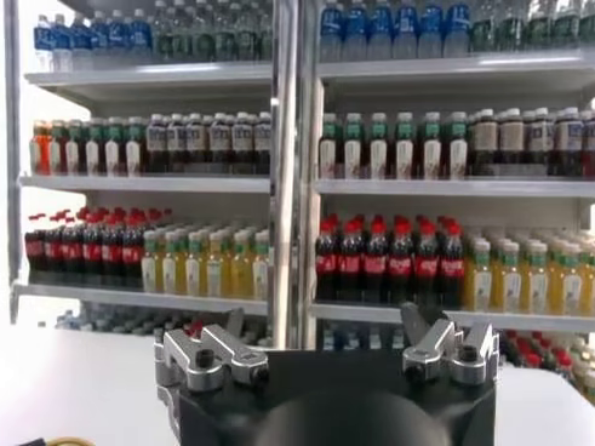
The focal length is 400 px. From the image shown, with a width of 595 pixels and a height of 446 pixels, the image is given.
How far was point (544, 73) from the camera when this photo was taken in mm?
1112

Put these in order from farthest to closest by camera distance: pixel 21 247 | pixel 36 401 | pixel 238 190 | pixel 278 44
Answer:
1. pixel 21 247
2. pixel 238 190
3. pixel 278 44
4. pixel 36 401

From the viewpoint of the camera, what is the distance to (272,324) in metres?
1.081

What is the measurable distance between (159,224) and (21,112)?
130.9 cm

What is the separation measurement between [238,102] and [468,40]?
0.801 metres

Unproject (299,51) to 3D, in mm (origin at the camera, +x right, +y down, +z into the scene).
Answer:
(7, -463, 1091)

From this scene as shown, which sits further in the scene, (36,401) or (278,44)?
(278,44)

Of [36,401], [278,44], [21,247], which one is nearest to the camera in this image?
[36,401]

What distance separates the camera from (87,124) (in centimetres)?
137.1

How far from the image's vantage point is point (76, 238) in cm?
133.9

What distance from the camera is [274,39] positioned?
106.8 centimetres

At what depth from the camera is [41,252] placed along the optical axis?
4.480ft

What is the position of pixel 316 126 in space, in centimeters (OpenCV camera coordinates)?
(5.8, -28.2, 118.0)

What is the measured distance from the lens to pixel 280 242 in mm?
1064

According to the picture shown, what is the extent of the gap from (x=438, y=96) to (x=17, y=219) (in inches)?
83.53

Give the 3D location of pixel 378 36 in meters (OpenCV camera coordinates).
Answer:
(0.244, -0.557, 1.198)

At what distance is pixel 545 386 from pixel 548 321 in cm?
60.1

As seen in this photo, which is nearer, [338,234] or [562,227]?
[338,234]

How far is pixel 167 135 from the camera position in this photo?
1299mm

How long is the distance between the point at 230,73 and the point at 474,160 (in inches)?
30.09

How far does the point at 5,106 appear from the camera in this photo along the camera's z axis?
2.123 metres

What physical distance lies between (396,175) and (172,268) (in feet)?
2.427

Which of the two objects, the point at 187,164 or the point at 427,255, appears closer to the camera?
the point at 427,255
